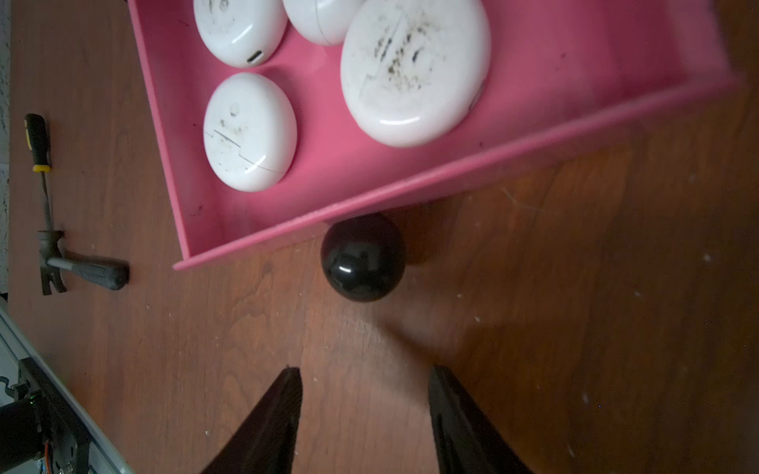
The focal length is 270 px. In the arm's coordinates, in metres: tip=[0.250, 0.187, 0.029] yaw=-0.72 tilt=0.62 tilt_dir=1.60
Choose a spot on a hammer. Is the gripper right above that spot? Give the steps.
Hammer: at (82, 266)
Where the gripper would land: (394, 357)
Offset right in the picture ≈ -0.294 m
Offset up in the picture ≈ 0.019 m
Picture right, in the arm's axes = (cos(yaw), sin(yaw)) = (cos(-0.72), sin(-0.72)) = (0.752, -0.659)
Picture up, in the arm's axes = (-sin(yaw), cos(yaw)) = (0.659, 0.752)
Move = offset right × picture right + offset up × picture up = -0.294 × (0.752, -0.659) + 0.019 × (0.659, 0.752) = (-0.209, 0.208) m
Goal = tip + move = (0.250, 0.187) + (-0.209, 0.208) = (0.041, 0.395) m
Distance to move = √((-0.209)² + 0.208²) = 0.295 m
Lined up (within 0.02 m)? 0.295 ≥ 0.02, so no
